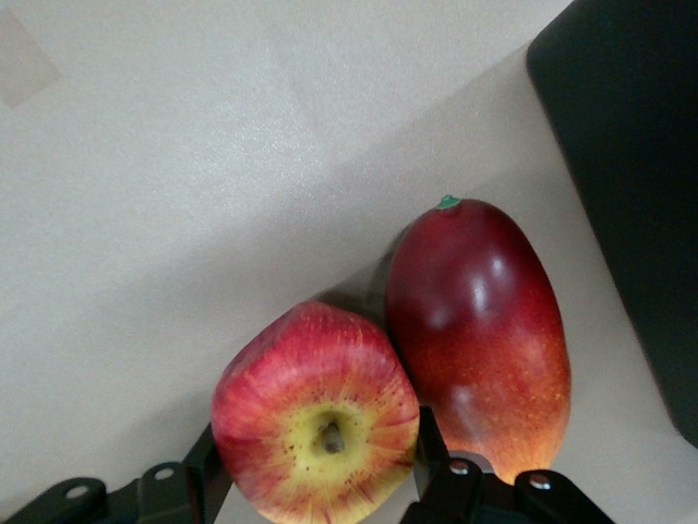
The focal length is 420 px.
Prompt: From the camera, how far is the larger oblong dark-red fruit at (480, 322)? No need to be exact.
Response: 14 cm

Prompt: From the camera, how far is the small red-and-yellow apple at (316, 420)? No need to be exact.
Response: 13 cm

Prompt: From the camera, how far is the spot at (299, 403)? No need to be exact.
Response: 13 cm

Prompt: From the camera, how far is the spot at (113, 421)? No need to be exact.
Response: 19 cm

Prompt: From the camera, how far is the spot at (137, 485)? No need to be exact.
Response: 11 cm

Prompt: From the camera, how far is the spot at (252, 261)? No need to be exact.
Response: 18 cm

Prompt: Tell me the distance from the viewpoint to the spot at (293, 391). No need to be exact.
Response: 13 cm

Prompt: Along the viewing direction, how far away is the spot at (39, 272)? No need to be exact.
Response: 17 cm

